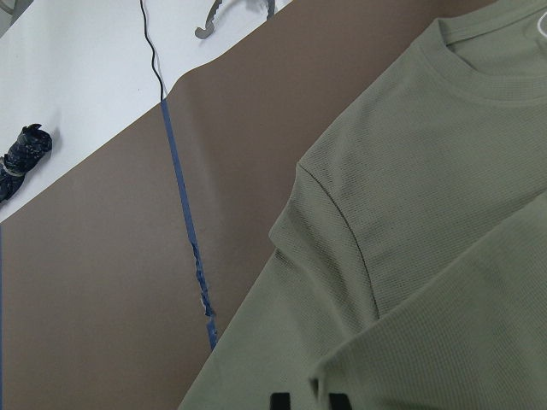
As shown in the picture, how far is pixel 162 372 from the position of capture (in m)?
0.414

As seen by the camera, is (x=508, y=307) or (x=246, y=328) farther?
(x=246, y=328)

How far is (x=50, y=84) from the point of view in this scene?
2.917 feet

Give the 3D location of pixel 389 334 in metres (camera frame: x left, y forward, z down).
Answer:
(-0.057, 0.197, 0.065)

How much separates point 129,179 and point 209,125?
0.139 meters

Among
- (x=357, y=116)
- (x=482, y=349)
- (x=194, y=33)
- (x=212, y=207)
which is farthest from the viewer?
(x=194, y=33)

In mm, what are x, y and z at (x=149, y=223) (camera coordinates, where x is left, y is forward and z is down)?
(150, 473, 24)

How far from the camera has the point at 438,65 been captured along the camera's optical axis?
0.324 m

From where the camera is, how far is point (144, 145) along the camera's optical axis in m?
0.509

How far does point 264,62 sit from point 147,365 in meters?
0.352

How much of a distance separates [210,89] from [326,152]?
0.183 metres

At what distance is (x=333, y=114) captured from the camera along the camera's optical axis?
37.2 cm

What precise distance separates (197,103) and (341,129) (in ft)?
0.645

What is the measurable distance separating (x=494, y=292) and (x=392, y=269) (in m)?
0.084

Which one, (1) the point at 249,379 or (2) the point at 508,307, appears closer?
(2) the point at 508,307

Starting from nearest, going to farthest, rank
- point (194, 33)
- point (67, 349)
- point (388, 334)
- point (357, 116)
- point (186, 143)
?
point (388, 334) → point (357, 116) → point (186, 143) → point (67, 349) → point (194, 33)

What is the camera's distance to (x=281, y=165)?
391mm

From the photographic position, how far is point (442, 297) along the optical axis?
21.4cm

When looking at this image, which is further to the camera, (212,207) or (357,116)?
(212,207)

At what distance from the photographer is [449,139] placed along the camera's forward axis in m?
0.312

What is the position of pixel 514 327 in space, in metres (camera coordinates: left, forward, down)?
(-0.143, 0.235, 0.074)

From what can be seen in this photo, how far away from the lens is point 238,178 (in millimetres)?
416

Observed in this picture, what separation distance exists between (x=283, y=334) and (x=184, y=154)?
0.239 meters
